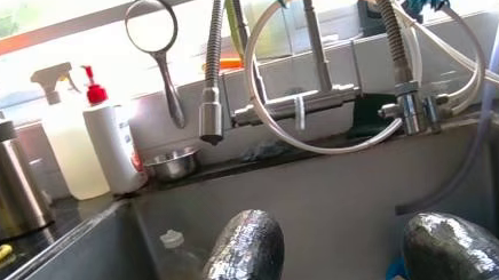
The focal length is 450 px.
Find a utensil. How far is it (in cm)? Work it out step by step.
Position in the image: (168, 168)
Edges: (150, 173), (196, 158)
Apparent span = √((196 − 150)² + (173 − 158)²) = 48 px
Actual span ≈ 7.4 cm
Depth = focal length × actual span ÷ apparent span = 450 × 7.4 ÷ 48 = 69.4 cm
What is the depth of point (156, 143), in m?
0.726
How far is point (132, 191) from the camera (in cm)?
67.7
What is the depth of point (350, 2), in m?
0.675
